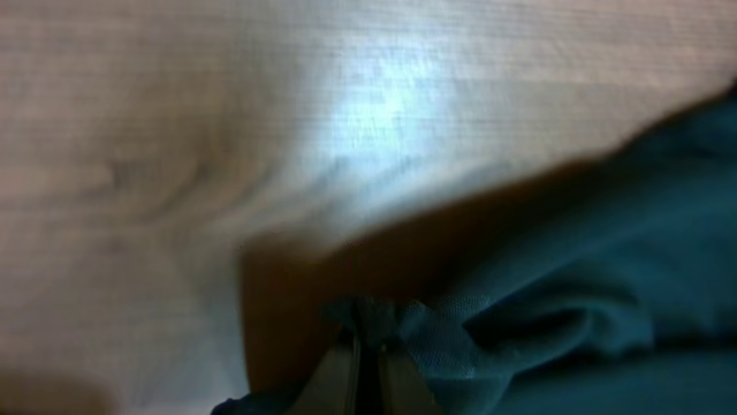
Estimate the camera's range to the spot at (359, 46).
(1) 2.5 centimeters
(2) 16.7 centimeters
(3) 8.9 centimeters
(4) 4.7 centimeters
2

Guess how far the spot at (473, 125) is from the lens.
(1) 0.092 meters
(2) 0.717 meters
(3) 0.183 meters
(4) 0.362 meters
3

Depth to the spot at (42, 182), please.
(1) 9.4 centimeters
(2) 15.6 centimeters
2

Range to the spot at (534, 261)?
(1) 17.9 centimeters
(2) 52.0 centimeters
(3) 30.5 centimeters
1

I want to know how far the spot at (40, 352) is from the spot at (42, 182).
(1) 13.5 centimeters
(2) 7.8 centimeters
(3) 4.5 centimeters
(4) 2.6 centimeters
2

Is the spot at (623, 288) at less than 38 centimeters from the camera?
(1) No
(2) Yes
2

